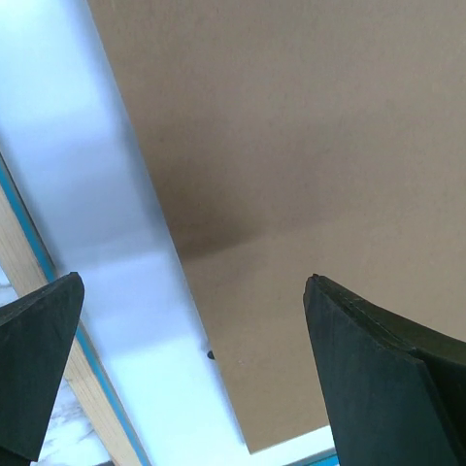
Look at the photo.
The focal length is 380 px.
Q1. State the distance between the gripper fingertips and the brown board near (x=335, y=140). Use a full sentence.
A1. The brown board near (x=335, y=140) sits 9.0 cm from the gripper's fingertips.

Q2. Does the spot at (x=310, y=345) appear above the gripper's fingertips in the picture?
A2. No.

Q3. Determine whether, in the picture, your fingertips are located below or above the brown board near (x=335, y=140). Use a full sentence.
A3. In the picture, the fingertips are below the brown board near (x=335, y=140).

